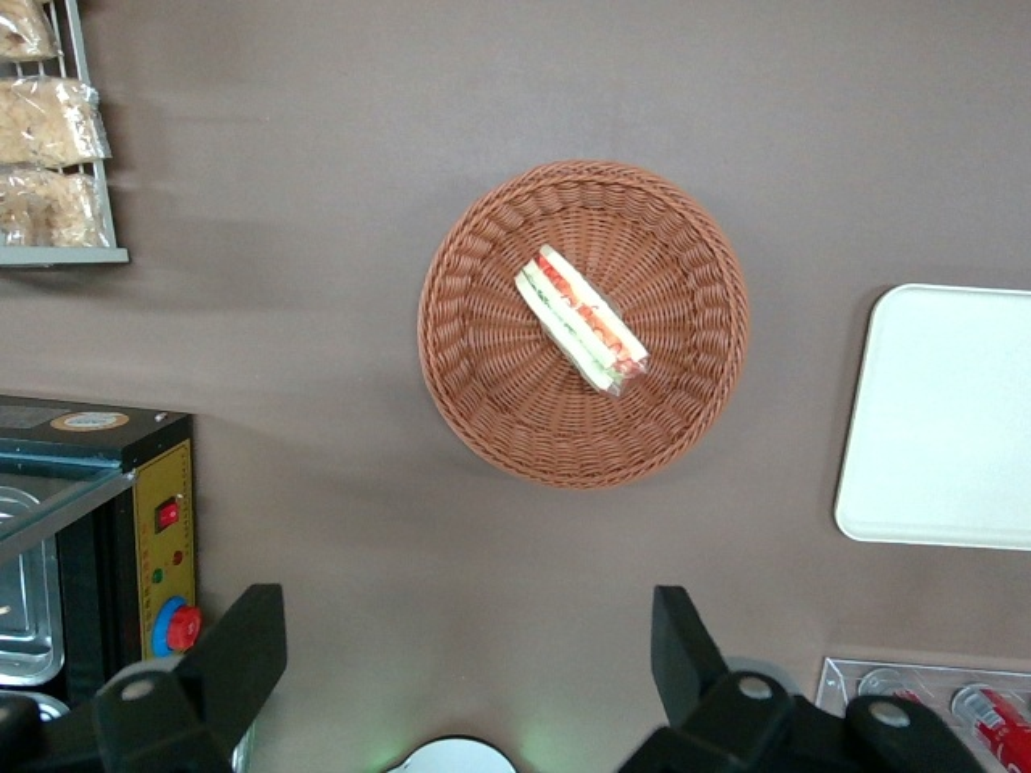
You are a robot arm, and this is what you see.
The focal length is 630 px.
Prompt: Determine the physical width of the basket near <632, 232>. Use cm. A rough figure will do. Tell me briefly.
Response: Somewhere near 29 cm.

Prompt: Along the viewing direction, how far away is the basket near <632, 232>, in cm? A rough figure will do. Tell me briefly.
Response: About 57 cm.

